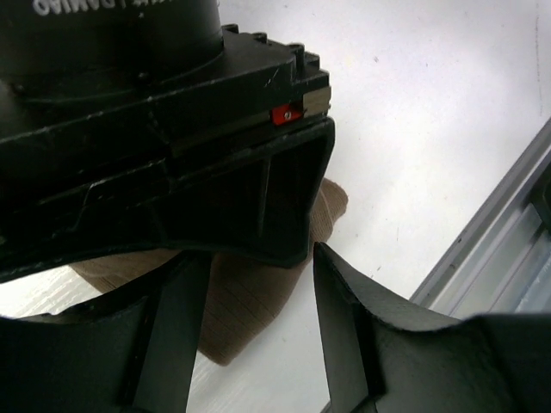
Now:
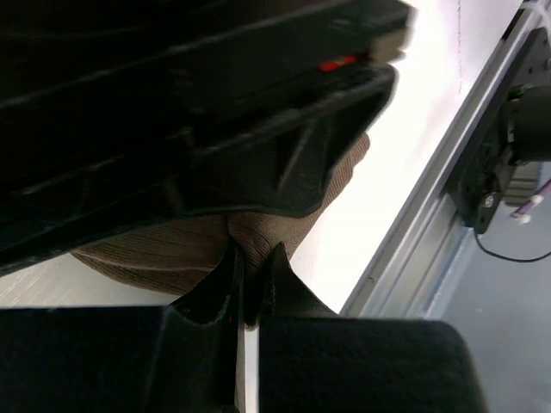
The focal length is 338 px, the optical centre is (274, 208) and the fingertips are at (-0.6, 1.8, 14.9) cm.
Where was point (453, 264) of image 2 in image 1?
[541, 274]
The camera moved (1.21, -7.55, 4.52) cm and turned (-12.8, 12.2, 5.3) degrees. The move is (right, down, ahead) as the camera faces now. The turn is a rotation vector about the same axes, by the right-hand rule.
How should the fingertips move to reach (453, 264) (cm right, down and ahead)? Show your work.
In image 1: (541, 274)
Lens distortion: small
Without the rotation = (541, 274) rotated by (12.8, -12.2, -5.3) degrees = (439, 176)
Parallax in y = 176 - 264 = -88 px
Pixels from centre = 176 - 208 = -32 px
Depth = (focal length * move down - pixels from centre * move ahead) / parallax = (338 * (-7.55) - (-32) * 4.52) / (-88) = (-2551.9 - (-144.64)) / (-88) = -2407.26 / (-88) = 27.4 cm
Right of the camera ≈ 14.7 cm
Down from the camera ≈ 4.6 cm
Offset = (right, down, depth) - fingertips = (14.7, 4.6, 27.4) - (-0.6, 1.8, 14.9) = (15.3, 2.8, 12.5) cm
Between the fingers? no
